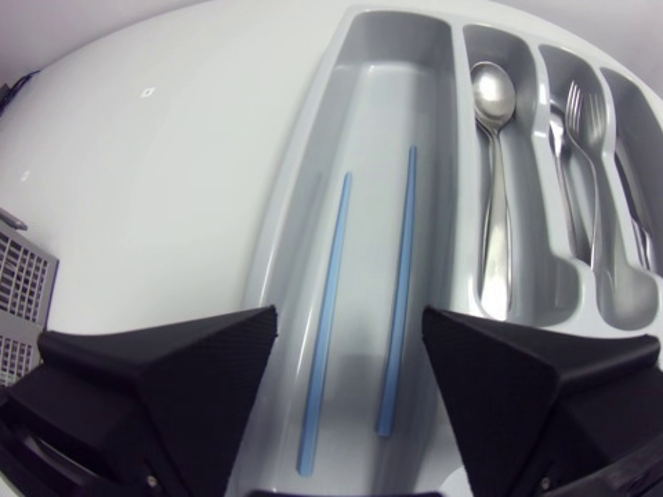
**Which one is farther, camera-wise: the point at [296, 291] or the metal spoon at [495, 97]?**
The metal spoon at [495, 97].

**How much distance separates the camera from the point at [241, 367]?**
About 0.085 metres.

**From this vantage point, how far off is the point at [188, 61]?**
About 0.292 metres.

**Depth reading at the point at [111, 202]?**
About 0.218 metres.

